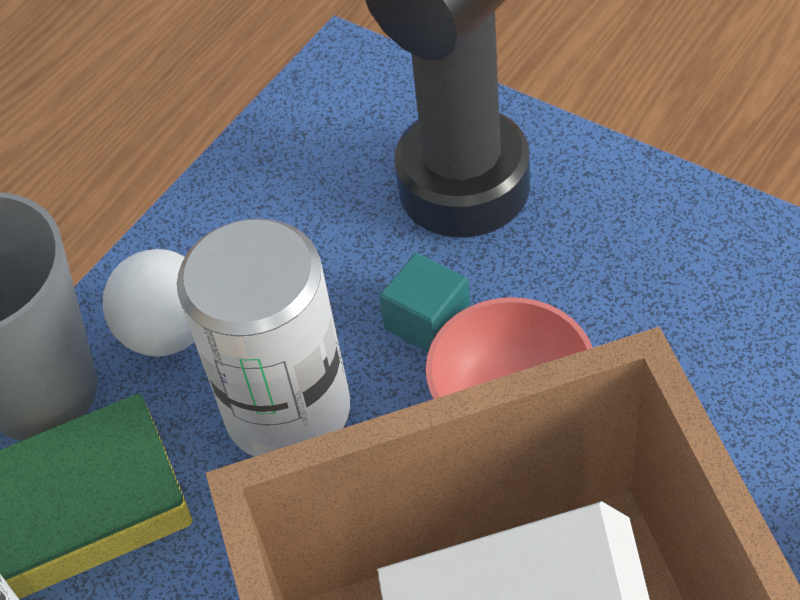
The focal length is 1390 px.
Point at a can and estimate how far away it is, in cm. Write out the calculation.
Pixel: (265, 333)
Edge pixels: (199, 354), (331, 311)
Apparent size = √((331 - 199)² + (354 - 311)²) = 139 px
Real size ≈ 6.4 cm
Depth = focal length × real size / apparent size = 1390 × 6.4 / 139 = 64.0 cm
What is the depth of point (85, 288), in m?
0.781
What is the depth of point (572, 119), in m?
0.825
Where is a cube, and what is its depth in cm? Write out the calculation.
Pixel: (422, 300)
Edge pixels: (396, 334), (450, 270)
Apparent size = √((450 - 396)² + (334 - 270)²) = 84 px
Real size ≈ 4.6 cm
Depth = focal length × real size / apparent size = 1390 × 4.6 / 84 = 76.1 cm
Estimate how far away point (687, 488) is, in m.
0.576
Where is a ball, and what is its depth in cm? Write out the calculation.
Pixel: (147, 304)
Edge pixels: (140, 252), (151, 355)
Apparent size = √((151 - 140)² + (355 - 252)²) = 104 px
Real size ≈ 5.4 cm
Depth = focal length × real size / apparent size = 1390 × 5.4 / 104 = 72.2 cm
